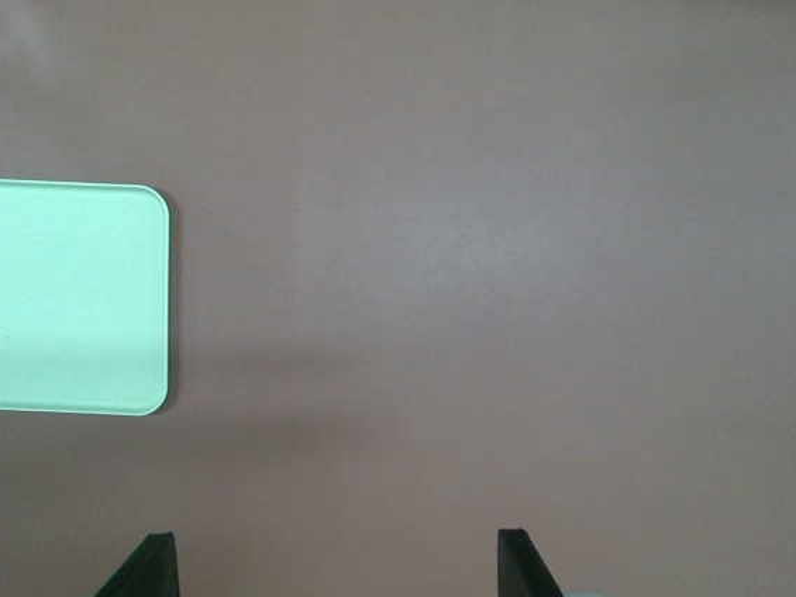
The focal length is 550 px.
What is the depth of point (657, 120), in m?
0.61
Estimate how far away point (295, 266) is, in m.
0.63
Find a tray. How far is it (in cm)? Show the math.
Location: (42, 275)
Edge pixels: (38, 409), (48, 181)
Size in pixels = sqrt((48 - 38)**2 + (409 - 181)**2) = 228 px
True size ~ 26.6 cm
Depth = focal length * true size / size in pixels = 550 * 26.6 / 228 = 64.2 cm
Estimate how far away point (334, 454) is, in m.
0.65
